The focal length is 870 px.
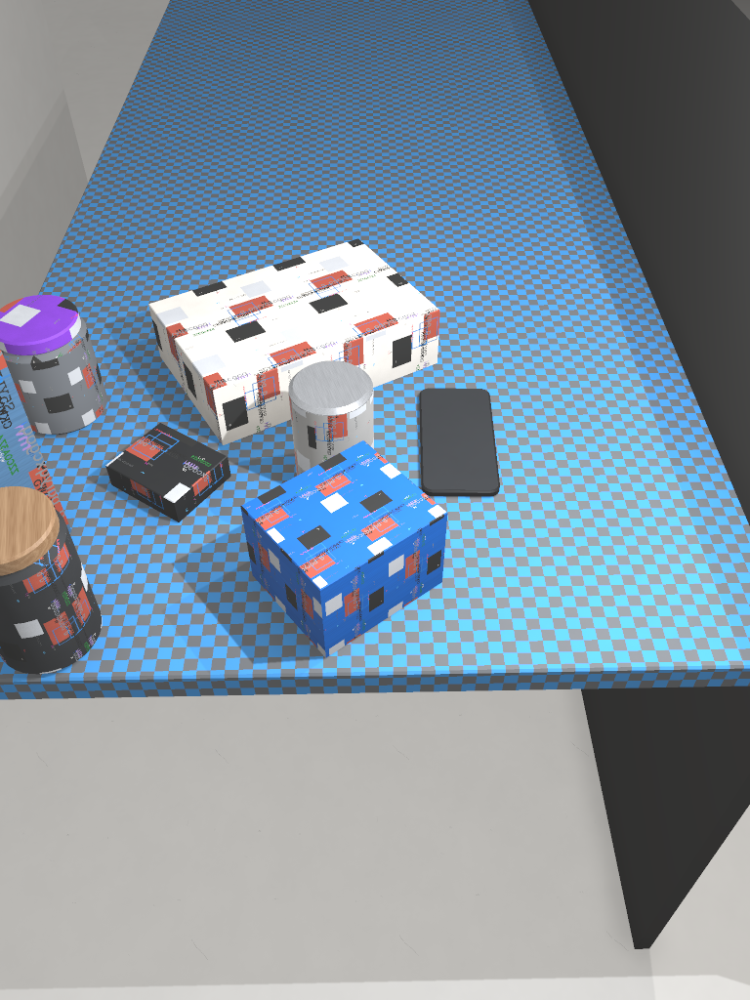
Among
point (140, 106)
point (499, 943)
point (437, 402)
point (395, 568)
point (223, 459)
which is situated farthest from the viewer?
point (140, 106)

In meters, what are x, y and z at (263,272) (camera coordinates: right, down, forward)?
(-0.123, -0.249, 0.954)

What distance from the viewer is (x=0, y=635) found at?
25.28 inches

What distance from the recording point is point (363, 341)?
874 mm

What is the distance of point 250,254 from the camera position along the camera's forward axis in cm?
111.3

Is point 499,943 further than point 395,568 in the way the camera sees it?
Yes

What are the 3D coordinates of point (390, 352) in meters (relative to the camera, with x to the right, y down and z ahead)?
(0.016, -0.154, 0.903)

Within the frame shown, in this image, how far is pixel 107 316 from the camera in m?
1.019

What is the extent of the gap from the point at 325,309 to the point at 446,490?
0.799 ft

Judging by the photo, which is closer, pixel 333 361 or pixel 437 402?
pixel 333 361

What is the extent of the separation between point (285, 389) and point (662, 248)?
479 mm

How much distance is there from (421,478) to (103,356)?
40.0 cm

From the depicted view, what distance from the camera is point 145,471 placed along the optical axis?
801 millimetres

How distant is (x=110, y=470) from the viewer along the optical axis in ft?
2.647

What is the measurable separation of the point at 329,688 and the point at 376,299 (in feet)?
1.398

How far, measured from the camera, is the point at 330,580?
633 millimetres

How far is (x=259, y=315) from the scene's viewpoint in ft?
2.943

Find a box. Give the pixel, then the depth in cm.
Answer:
(291, 330), 87.9 cm
